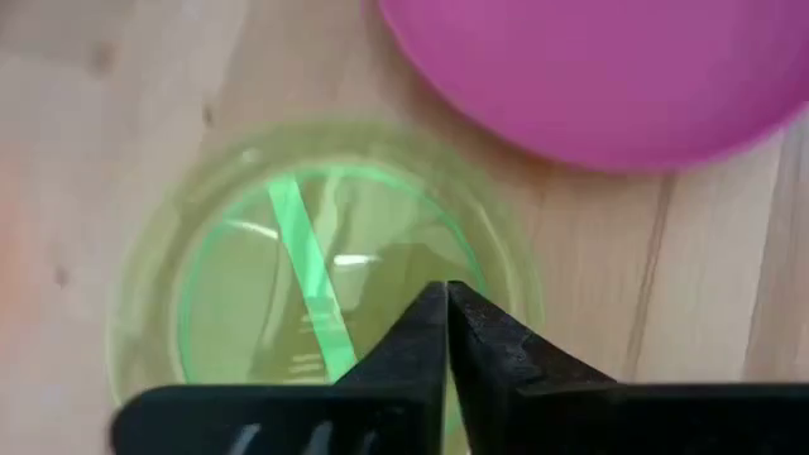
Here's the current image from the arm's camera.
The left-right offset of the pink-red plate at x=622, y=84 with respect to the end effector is 73 mm right.
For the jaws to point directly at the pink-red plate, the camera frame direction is up.
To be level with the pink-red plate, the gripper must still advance 71 mm.
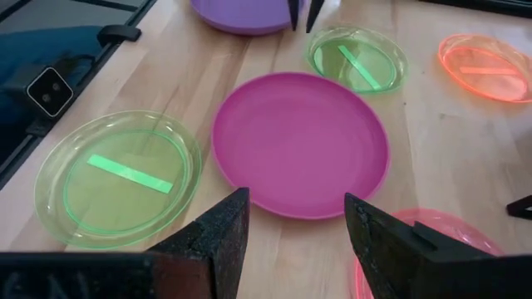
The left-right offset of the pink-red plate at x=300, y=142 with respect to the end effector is 27 mm right.
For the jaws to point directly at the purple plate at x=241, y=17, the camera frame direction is up.
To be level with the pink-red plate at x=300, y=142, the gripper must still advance 198 mm.
